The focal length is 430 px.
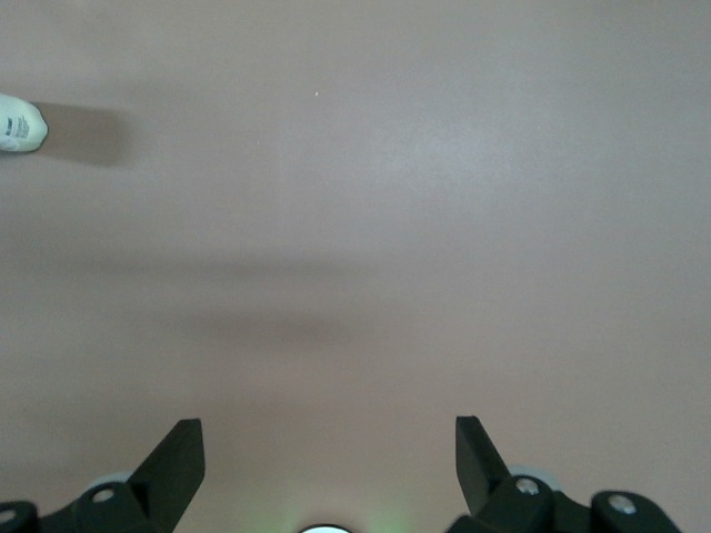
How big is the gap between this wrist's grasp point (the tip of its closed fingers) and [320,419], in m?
0.545

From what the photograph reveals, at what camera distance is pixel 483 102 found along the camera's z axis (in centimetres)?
59.3

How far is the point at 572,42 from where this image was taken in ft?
1.891

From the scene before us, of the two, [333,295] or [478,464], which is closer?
[478,464]

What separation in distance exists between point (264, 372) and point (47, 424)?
374 mm

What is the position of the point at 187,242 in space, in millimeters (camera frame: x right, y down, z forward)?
(-255, -38, 640)

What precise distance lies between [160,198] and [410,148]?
37.2 cm

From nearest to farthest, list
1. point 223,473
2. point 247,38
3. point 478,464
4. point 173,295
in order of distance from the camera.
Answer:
point 478,464 → point 247,38 → point 173,295 → point 223,473

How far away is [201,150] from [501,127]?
42.7 centimetres

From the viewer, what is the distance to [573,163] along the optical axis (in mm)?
601

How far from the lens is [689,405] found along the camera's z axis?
0.651m

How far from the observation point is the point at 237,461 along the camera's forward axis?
2.275 ft

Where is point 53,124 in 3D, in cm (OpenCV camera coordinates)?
(-44.3, -20.9, 62.0)

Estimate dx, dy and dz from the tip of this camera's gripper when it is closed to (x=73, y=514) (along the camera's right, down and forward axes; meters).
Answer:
(-0.056, -0.002, -0.064)

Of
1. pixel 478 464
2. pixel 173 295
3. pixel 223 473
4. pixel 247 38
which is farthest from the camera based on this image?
pixel 223 473

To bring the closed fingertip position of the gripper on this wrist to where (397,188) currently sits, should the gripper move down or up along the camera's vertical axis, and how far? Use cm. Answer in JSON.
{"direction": "up", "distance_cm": 17.4}

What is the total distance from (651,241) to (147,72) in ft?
2.495

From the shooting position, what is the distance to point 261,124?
1.999 feet

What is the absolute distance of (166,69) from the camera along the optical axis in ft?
1.975

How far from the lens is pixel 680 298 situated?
24.63 inches

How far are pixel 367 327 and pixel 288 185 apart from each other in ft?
0.784

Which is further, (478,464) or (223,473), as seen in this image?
(223,473)

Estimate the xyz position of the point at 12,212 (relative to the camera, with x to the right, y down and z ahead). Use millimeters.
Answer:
(-521, -84, 642)

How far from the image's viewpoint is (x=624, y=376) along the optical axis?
64.8 centimetres

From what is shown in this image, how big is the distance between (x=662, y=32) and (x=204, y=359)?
796 millimetres

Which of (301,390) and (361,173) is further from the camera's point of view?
(301,390)

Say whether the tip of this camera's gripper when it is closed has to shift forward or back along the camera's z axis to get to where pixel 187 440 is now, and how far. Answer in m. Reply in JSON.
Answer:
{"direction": "back", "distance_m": 0.027}
